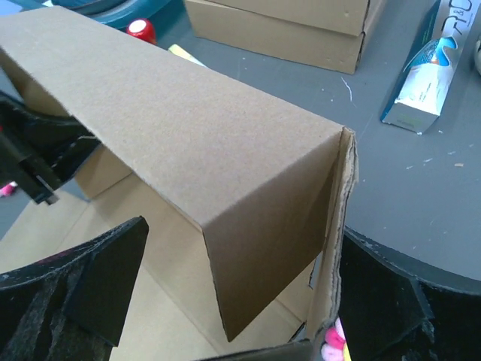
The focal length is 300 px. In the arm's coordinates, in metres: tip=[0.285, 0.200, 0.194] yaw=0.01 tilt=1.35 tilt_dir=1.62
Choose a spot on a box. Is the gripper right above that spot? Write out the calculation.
Box: at (288, 40)
Spot straight below the gripper: (233, 223)
Gap right in the picture ≈ 0.048 m
Gap up in the picture ≈ 0.297 m
Picture right, in the arm's axes = (cos(yaw), sin(yaw)) = (cos(0.01), sin(0.01)) = (1.000, 0.010)
Picture up, in the arm's axes = (-sin(yaw), cos(yaw)) = (-0.010, 1.000)
Move = gap right * picture right + gap up * picture up = 0.048 * (1.000, 0.010) + 0.297 * (-0.010, 1.000) = (0.045, 0.297) m
Target = tip + move = (0.285, 0.200) + (0.045, 0.297) = (0.330, 0.497) m
Distance to move = sqrt(0.045^2 + 0.297^2) = 0.300 m
Lined up (within 0.02 m)? 0.300 >= 0.02, so no
